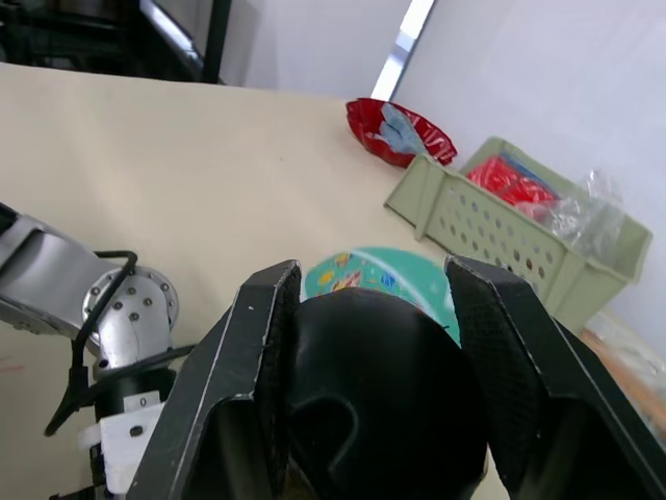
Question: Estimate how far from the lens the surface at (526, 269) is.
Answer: around 51.2 centimeters

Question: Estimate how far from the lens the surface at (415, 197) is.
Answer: around 59.1 centimeters

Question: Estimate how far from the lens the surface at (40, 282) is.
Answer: around 24.5 centimeters

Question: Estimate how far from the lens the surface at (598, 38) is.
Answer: around 67.3 centimeters

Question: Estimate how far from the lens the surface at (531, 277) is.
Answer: around 51.1 centimeters

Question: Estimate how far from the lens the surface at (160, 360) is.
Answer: around 22.9 centimeters

